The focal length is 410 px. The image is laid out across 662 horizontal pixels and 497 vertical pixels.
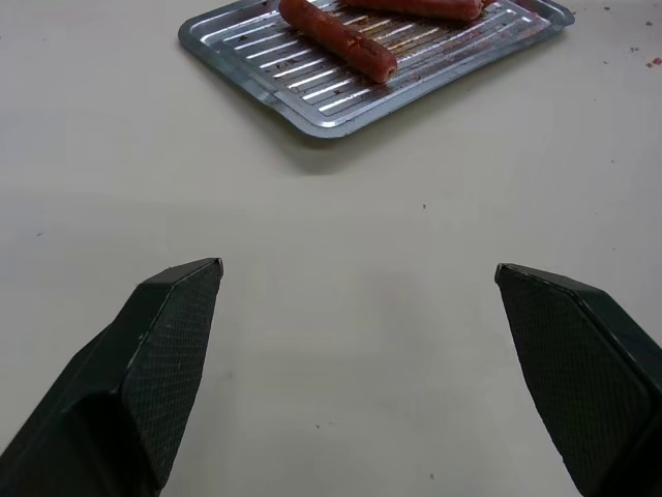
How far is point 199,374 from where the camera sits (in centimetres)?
8.4

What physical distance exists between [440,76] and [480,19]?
8.6cm

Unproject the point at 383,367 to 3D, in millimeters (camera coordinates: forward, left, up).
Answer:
(129, -17, -37)

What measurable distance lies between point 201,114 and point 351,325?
0.134 metres

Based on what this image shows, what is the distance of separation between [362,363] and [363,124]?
11.5 centimetres

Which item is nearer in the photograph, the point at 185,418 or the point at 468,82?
the point at 185,418

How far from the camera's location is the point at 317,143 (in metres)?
0.196

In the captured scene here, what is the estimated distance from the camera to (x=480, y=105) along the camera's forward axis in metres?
0.218

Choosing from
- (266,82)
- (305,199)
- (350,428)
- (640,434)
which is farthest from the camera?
(266,82)

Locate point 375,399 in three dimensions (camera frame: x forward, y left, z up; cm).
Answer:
(12.4, -1.4, -4.5)

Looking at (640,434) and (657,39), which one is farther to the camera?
(657,39)

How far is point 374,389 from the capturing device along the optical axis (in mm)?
126

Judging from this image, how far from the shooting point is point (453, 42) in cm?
25.3

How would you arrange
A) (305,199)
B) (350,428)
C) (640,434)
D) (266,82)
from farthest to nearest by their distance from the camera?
(266,82) → (305,199) → (350,428) → (640,434)

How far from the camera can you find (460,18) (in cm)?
26.3

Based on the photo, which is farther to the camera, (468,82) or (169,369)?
(468,82)

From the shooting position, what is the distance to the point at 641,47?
25.9 cm

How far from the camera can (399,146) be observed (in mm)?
194

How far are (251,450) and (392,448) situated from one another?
0.129ft

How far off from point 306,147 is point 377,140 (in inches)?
1.35

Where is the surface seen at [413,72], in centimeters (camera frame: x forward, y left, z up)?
(23.1, -4.8, 10.0)

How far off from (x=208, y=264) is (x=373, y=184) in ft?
0.347

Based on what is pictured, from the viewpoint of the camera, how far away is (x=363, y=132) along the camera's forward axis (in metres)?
0.201
